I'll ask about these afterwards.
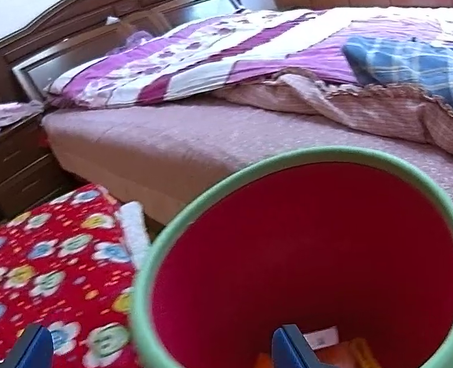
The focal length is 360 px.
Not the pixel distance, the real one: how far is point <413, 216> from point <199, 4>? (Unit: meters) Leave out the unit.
2.671
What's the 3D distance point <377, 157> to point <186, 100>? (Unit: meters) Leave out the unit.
0.902
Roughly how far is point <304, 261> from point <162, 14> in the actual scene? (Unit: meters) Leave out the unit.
2.395
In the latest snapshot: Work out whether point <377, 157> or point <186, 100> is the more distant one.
point <186, 100>
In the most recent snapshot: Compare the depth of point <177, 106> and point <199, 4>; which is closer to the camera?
point <177, 106>
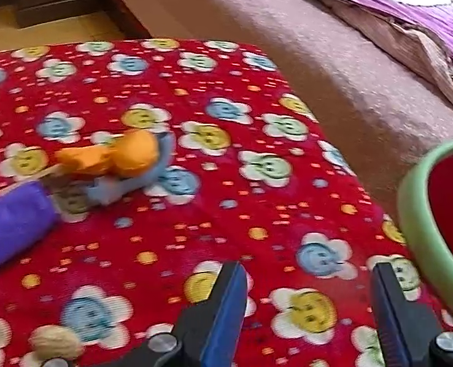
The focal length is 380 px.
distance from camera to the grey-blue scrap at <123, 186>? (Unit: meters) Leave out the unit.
0.239
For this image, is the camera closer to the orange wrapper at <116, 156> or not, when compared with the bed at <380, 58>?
Yes.
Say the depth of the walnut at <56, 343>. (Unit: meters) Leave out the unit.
0.163
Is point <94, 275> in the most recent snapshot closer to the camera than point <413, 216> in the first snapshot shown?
Yes.
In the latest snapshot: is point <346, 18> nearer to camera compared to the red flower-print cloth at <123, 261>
No.
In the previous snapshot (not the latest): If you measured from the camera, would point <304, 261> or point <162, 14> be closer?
point <304, 261>
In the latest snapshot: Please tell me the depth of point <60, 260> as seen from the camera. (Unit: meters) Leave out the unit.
0.207
